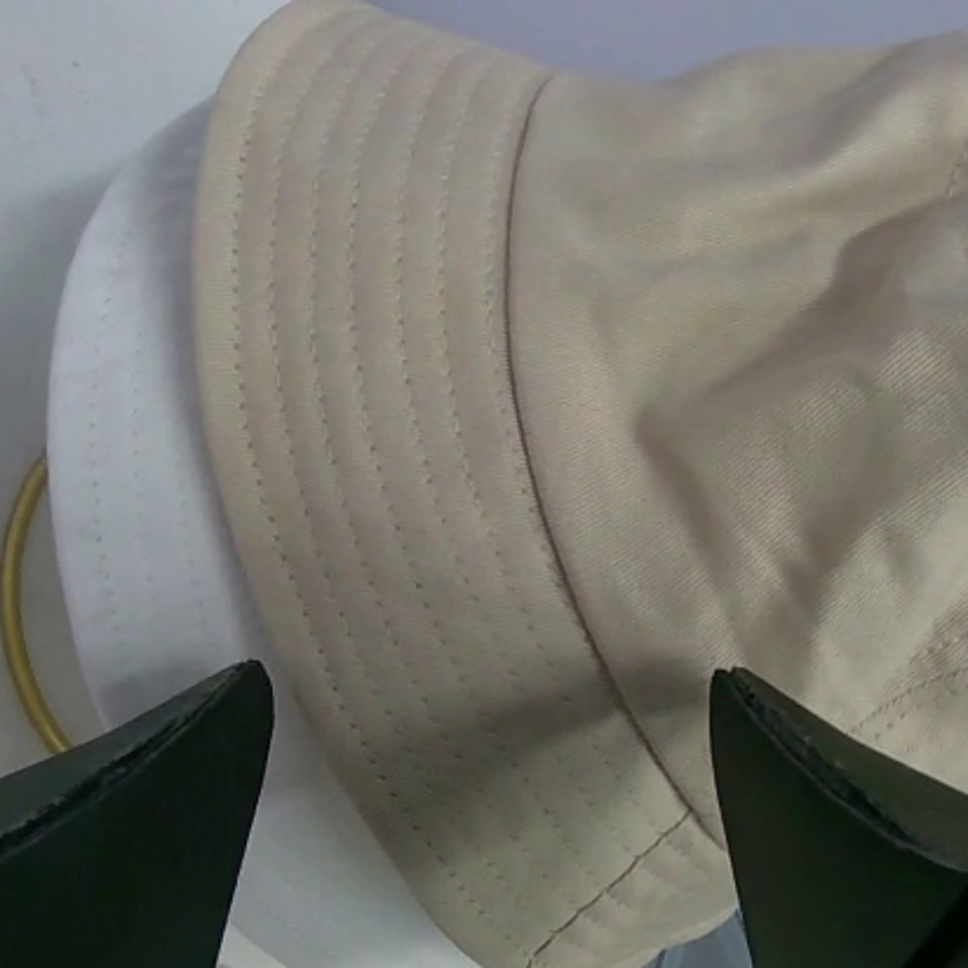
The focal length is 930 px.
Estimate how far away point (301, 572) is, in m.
0.15
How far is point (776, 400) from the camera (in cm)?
14.8
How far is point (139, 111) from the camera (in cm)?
31.2
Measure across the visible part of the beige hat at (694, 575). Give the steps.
Real span ≈ 16.3 cm
Edge pixels: (689, 76), (699, 934)
Span in pixels = sqrt((699 - 689)^2 + (934 - 76)^2) = 858 px
